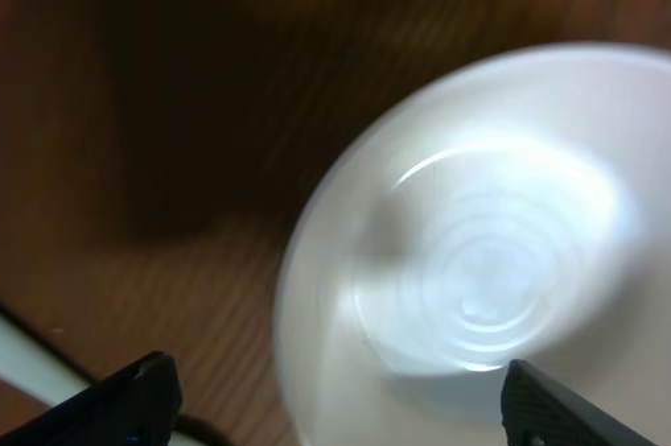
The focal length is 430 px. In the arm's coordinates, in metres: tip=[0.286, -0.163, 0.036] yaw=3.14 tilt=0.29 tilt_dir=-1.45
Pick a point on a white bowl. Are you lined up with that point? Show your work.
White bowl: pixel (565, 156)
Going straight down, the gripper lands at: (339, 321)
Offset right in the picture: about 0.068 m
Offset up in the picture: about 0.054 m
Picture right, in the arm's axes = (cos(yaw), sin(yaw)) = (cos(3.14), sin(3.14)) = (-1.000, 0.002)
Picture up, in the arm's axes = (-sin(yaw), cos(yaw)) = (-0.002, -1.000)
Move = offset right * picture right + offset up * picture up = 0.068 * (-1.000, 0.002) + 0.054 * (-0.002, -1.000) = (-0.068, -0.054) m
Target = tip + move = (0.286, -0.163) + (-0.068, -0.054) = (0.218, -0.217) m
Distance to move = sqrt((-0.068)^2 + (-0.054)^2) = 0.087 m
Lined up (within 0.02 m)? 0.087 >= 0.02, so no
